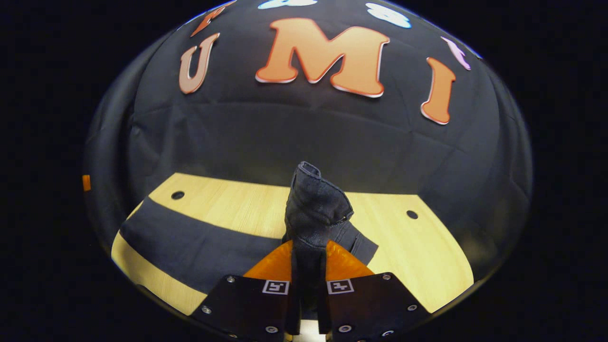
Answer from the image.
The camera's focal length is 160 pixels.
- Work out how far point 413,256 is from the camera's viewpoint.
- About 11.6 in.
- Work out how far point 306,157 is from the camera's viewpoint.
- About 20.0 in.
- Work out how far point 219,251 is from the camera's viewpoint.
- About 10.5 in.
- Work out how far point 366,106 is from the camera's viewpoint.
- About 15.1 in.
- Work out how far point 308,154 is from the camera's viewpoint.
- About 19.7 in.
